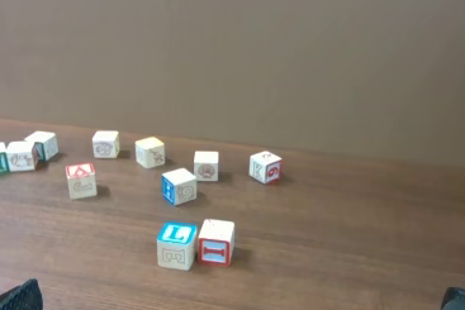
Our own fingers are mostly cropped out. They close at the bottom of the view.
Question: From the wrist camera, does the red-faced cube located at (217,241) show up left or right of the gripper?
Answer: Left.

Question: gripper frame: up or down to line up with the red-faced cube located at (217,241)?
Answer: Down.

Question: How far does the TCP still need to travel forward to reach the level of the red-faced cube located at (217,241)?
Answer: 23.8 centimeters.

